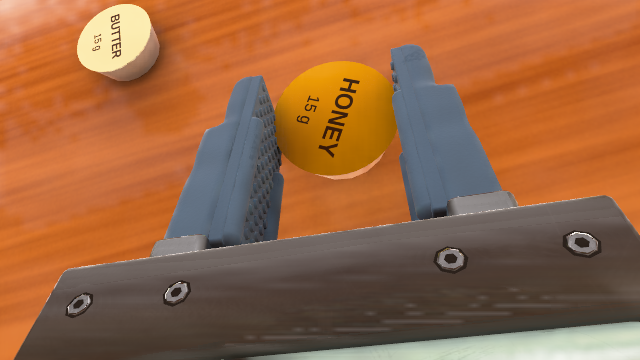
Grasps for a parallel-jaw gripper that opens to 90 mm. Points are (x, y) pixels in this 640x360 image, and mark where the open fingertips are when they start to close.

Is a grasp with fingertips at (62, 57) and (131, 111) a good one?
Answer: No

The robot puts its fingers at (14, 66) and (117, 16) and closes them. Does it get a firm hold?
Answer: No

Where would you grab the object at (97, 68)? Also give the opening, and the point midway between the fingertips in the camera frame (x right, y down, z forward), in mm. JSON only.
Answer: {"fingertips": [[84, 90], [171, 13]], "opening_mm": 67, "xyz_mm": [-111, -75, 243]}

